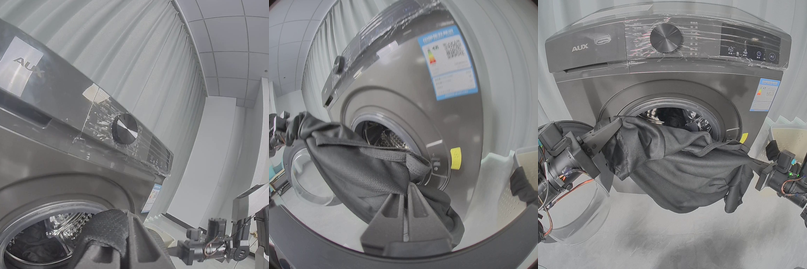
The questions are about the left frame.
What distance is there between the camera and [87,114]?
0.186 metres

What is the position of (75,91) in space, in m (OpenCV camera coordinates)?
(-0.085, -0.065, 0.171)

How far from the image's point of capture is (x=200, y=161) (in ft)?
7.854

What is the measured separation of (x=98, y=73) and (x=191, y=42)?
2.006m

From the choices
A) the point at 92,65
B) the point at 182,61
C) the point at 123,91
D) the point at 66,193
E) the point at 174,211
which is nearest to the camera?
the point at 66,193

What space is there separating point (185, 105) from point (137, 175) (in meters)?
1.850

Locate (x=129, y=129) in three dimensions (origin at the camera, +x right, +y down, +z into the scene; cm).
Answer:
(-1.0, -1.0, 24.2)

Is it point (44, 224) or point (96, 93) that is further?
point (44, 224)

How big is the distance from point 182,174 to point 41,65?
272.7 centimetres

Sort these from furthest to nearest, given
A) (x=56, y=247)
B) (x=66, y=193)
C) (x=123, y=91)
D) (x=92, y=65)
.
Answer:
(x=123, y=91) → (x=92, y=65) → (x=56, y=247) → (x=66, y=193)

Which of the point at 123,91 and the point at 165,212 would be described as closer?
the point at 123,91

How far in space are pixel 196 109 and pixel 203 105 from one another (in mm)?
638

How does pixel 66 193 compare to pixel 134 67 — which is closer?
pixel 66 193

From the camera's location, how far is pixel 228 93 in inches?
97.40

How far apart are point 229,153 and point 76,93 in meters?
2.964

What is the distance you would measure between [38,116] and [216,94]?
11.326ft

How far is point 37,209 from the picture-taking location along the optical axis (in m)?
0.149

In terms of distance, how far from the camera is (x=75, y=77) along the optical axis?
6.70 inches

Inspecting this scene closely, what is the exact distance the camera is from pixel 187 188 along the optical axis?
7.532ft

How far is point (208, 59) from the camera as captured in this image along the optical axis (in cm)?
199.5

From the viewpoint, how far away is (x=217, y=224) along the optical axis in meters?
0.240

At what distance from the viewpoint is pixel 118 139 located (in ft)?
0.743

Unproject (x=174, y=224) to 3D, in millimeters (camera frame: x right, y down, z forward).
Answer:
(788, 1658, 1955)
